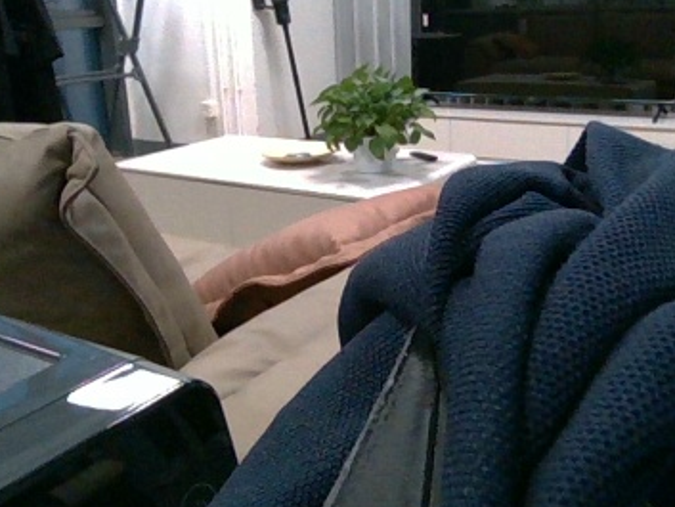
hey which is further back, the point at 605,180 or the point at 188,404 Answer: point at 188,404
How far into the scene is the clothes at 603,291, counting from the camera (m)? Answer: 0.074
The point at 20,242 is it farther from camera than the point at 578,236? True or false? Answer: True
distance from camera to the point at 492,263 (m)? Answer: 0.083
